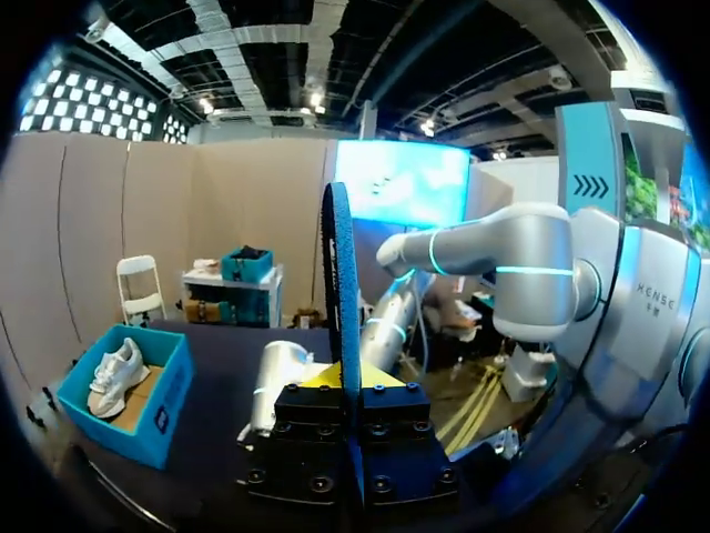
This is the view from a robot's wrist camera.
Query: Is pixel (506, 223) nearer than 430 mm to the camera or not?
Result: yes
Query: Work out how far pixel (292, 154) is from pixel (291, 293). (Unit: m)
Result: approx. 1.363 m
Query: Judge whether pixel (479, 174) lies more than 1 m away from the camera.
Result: yes
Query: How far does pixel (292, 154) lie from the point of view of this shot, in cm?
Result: approx. 194.6 cm
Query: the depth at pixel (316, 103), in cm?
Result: approx. 591.6 cm
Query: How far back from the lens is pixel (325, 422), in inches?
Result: approx. 2.9 in
